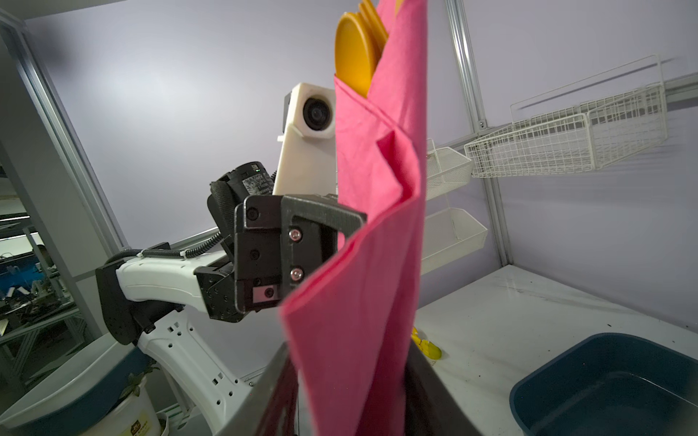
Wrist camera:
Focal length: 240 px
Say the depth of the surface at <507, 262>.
Estimated at 813 mm.
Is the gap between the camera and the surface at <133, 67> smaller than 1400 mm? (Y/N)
Y
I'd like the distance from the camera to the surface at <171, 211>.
About 614 mm from the camera.
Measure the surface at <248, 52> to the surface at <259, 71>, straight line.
Roughly 49 mm.
